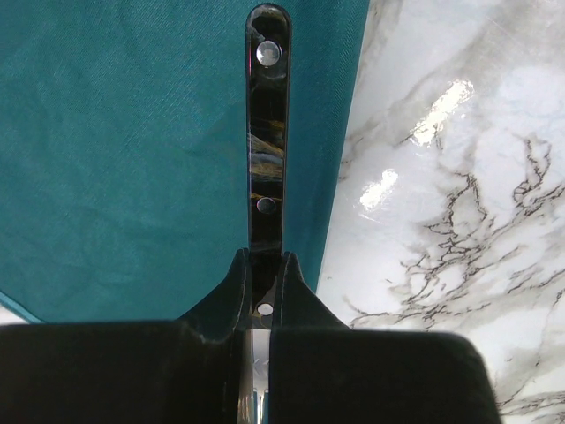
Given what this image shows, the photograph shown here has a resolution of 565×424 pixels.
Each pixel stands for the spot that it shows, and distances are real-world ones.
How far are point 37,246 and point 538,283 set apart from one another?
0.284 m

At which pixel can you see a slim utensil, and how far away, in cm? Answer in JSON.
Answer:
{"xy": [267, 132], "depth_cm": 10.3}

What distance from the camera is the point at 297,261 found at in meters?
0.129

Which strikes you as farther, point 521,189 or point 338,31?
point 521,189

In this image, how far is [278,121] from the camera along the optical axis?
10.1 cm

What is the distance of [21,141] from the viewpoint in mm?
174

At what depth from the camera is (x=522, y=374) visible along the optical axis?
0.202 m

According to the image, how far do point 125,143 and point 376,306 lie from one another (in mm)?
155

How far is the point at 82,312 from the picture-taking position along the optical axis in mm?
244

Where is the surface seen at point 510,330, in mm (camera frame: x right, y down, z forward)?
(122, 62, 185)

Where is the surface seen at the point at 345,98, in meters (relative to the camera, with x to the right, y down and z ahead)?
(0.024, -0.046, 0.135)

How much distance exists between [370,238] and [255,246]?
0.233 feet

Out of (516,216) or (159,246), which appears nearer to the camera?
(516,216)

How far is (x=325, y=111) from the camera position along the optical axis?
138 millimetres

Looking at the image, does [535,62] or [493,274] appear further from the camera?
[493,274]

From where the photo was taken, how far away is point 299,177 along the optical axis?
154 mm

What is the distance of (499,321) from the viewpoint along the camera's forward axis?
18.3 cm

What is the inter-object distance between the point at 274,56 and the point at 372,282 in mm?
130
